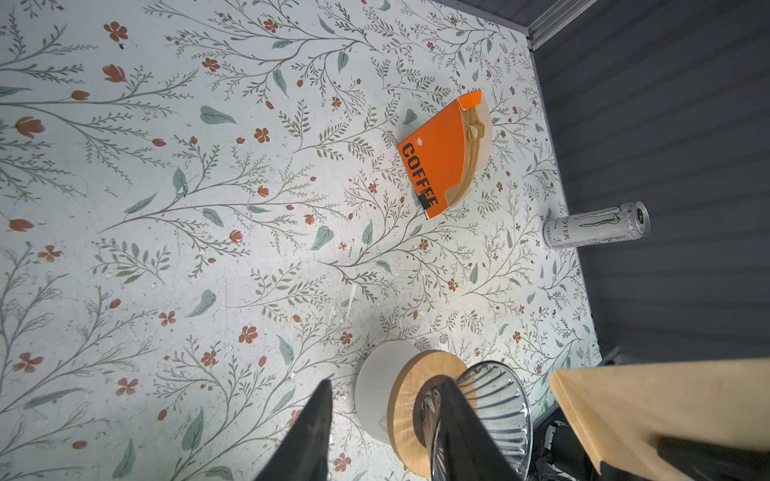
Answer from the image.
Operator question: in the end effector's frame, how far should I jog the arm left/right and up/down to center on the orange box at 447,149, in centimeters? right by 8.1 cm; up by 3.3 cm
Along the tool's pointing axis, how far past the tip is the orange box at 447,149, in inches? 11.0 in
